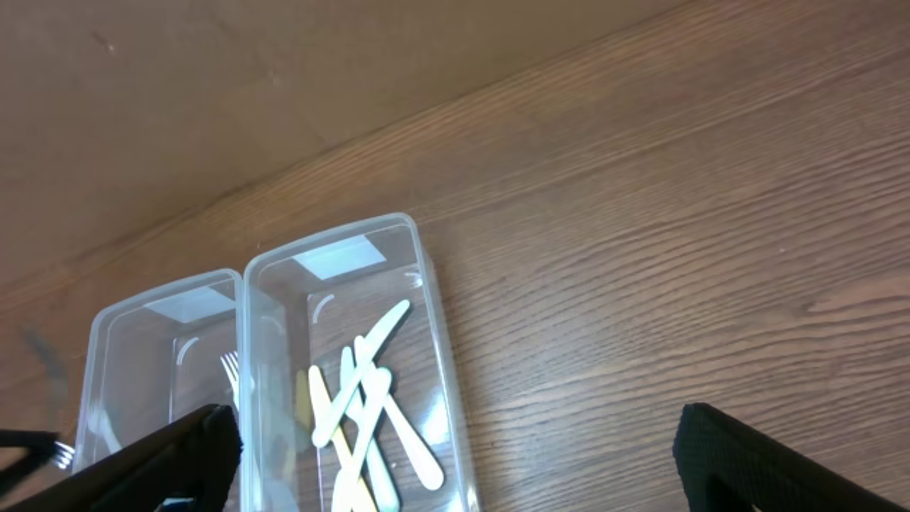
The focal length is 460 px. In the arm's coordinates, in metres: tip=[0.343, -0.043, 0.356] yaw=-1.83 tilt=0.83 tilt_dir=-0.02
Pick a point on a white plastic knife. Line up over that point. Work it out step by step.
White plastic knife: pixel (387, 324)
Where the gripper would land: (550, 430)
Error right in the picture ≈ -0.164 m
Error up in the picture ≈ 0.105 m
Picture right, in the arm's axes = (cos(yaw), sin(yaw)) = (cos(-1.83), sin(-1.83)) = (-0.256, -0.967)
Picture up, in the arm's axes = (-sin(yaw), cos(yaw)) = (0.967, -0.256)
Move = error right · picture right + error up · picture up = -0.164 · (-0.256, -0.967) + 0.105 · (0.967, -0.256) = (0.144, 0.132) m
Target = tip + move = (0.343, -0.043) + (0.144, 0.132) = (0.487, 0.089) m
Distance to move = √(0.144² + 0.132²) = 0.195 m
Already lined up (within 0.02 m)? 0.195 ≥ 0.02, so no
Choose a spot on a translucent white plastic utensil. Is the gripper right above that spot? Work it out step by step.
Translucent white plastic utensil: pixel (428, 470)
Where the gripper would land: (550, 430)
Error right in the picture ≈ -0.115 m
Error up in the picture ≈ -0.036 m
Picture right, in the arm's axes = (cos(yaw), sin(yaw)) = (cos(-1.83), sin(-1.83)) = (-0.256, -0.967)
Picture up, in the arm's axes = (-sin(yaw), cos(yaw)) = (0.967, -0.256)
Move = error right · picture right + error up · picture up = -0.115 · (-0.256, -0.967) + (-0.036) · (0.967, -0.256) = (-0.005, 0.120) m
Target = tip + move = (0.343, -0.043) + (-0.005, 0.120) = (0.338, 0.077) m
Distance to move = √((-0.005)² + 0.120²) = 0.120 m
Lined up (within 0.02 m)? 0.120 ≥ 0.02, so no
